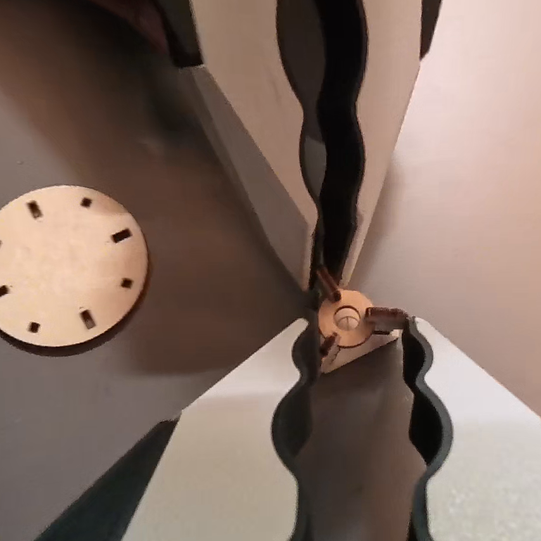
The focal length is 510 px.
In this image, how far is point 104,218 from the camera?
7.25 inches

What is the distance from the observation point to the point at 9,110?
8.07 inches

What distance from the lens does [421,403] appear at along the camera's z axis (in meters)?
0.096

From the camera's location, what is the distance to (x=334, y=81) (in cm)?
14.4

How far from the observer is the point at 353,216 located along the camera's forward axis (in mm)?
144

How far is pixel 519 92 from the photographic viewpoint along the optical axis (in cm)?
18.4

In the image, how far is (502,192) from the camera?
0.565 feet

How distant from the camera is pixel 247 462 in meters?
0.083

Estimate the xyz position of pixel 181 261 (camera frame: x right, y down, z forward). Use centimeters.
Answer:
(-2.6, 0.0, 17.9)

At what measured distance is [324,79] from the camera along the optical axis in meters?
0.149
